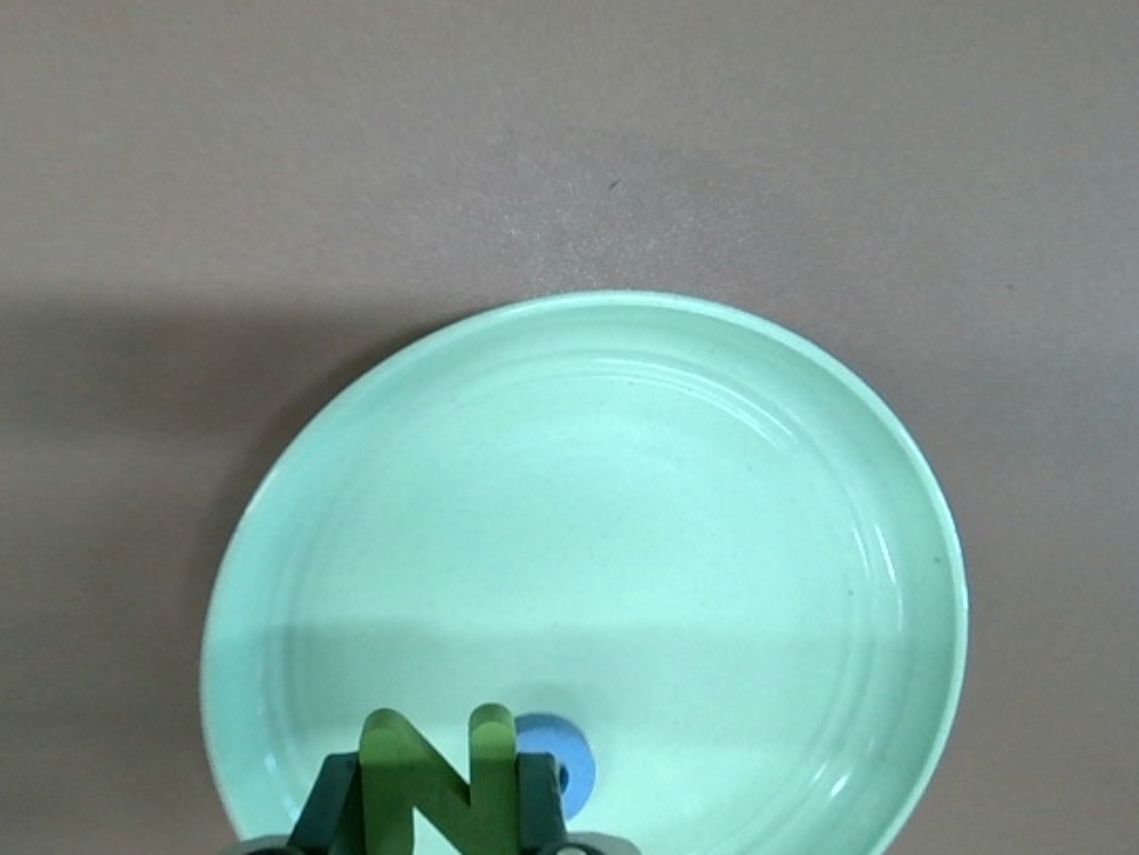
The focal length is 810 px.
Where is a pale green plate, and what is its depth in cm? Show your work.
Location: (628, 515)
Edges: (235, 537), (967, 630)
Apparent span = √((967 − 235)² + (630 − 537)²) = 738 px
Physical span ≈ 18.8 cm
Depth = focal length × physical span ÷ apparent span = 810 × 18.8 ÷ 738 = 20.6 cm
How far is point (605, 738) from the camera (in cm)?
23.2
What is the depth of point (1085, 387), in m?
0.227
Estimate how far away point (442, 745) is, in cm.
22.6
